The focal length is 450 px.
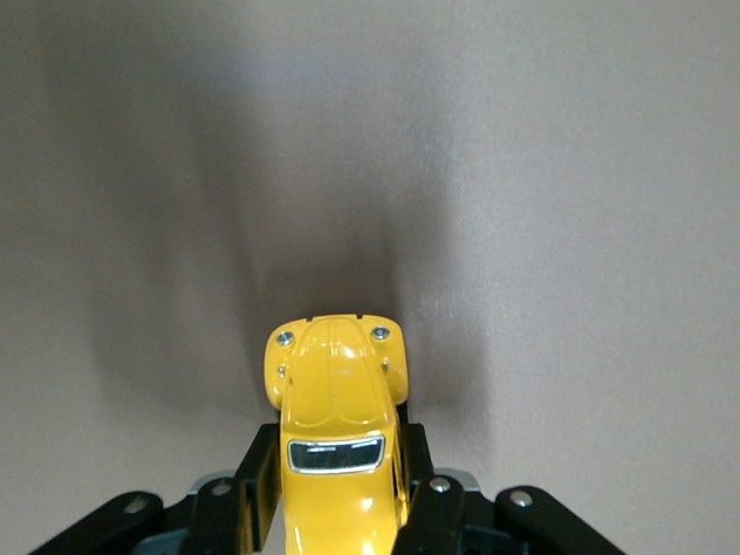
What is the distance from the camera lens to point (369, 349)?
144mm

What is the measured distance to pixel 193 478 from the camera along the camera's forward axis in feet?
0.55

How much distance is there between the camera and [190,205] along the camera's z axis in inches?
6.16

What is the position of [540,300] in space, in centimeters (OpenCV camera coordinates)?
(6.0, 0.8, 16.0)

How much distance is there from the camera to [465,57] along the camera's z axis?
15.0cm

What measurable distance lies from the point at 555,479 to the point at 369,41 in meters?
0.17

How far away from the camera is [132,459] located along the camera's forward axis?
0.17m

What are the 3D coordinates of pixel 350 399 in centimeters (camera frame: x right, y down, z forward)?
(-0.6, 3.7, 13.7)

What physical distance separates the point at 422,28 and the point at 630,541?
0.20 m

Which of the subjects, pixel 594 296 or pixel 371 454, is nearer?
pixel 371 454

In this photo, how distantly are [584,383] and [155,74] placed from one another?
0.604ft

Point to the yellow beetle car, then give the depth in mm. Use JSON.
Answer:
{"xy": [335, 396], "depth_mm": 137}

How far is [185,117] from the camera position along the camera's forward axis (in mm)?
152

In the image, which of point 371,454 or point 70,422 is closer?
point 371,454

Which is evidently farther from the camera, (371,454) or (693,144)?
(693,144)

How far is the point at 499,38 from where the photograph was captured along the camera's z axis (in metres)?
0.15

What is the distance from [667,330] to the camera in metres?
0.16

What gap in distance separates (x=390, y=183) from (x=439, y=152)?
0.02 m
